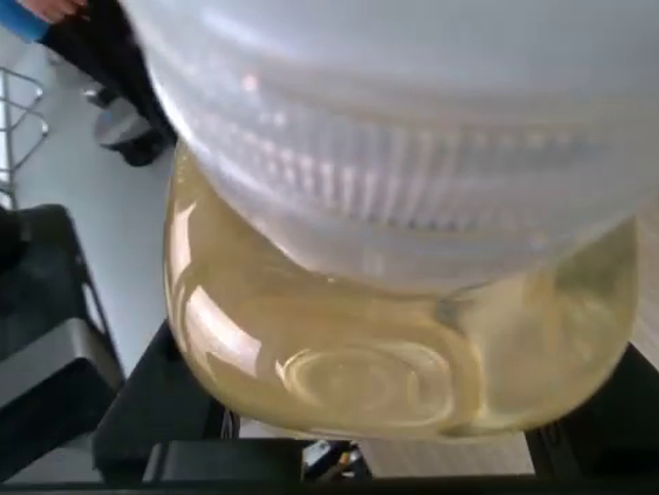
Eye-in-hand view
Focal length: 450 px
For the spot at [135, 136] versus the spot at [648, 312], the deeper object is the spot at [135, 136].
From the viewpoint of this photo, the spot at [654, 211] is twenty-nine centimetres away.
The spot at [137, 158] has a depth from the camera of one hundred eighty-six centimetres.
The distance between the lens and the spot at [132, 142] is one hundred eighty-six centimetres.
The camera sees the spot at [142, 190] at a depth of one hundred seventy-nine centimetres.
